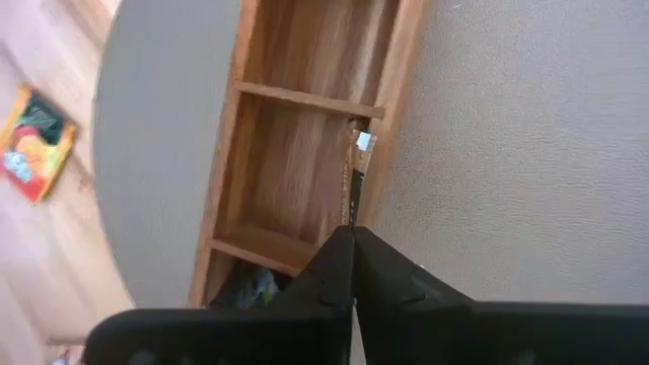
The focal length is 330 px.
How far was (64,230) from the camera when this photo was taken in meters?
0.26

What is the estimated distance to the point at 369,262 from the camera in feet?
0.26

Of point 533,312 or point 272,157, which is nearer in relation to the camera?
point 533,312

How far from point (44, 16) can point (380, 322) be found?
12.76 inches

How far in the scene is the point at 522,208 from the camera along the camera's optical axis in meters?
0.17

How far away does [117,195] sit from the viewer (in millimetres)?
239

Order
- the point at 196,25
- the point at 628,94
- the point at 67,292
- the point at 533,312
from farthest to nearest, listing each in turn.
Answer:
the point at 67,292
the point at 196,25
the point at 628,94
the point at 533,312

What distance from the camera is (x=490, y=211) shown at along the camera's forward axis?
0.17 m

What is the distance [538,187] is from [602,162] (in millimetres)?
29

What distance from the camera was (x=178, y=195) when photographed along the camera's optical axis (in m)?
0.22

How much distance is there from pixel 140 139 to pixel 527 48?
9.48 inches

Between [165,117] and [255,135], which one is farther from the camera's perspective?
[165,117]

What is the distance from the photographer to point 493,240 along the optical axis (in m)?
0.17

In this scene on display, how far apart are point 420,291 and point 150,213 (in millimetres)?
219

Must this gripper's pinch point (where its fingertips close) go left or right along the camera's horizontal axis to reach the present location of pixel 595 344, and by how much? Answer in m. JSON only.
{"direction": "right", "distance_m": 0.019}

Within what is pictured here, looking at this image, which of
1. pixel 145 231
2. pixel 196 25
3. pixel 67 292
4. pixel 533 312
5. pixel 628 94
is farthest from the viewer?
pixel 67 292

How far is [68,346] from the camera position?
26.4cm

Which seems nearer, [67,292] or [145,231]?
[145,231]

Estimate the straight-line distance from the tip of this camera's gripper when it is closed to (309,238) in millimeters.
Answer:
82

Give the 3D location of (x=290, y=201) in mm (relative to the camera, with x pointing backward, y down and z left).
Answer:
(-191, 10, 18)

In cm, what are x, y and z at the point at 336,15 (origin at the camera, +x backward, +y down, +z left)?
(-17.5, -9.1, -0.8)

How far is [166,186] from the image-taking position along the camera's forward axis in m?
0.23

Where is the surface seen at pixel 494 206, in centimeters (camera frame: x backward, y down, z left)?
(-16.8, 1.1, -8.9)

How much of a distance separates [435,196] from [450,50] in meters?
0.08

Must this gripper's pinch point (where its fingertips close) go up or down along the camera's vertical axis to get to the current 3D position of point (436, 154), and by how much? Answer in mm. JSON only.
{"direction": "up", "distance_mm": 35}

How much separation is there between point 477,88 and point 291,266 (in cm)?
12.8

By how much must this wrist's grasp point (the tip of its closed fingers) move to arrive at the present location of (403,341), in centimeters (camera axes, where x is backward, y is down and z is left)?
(4.9, 1.0, -0.5)
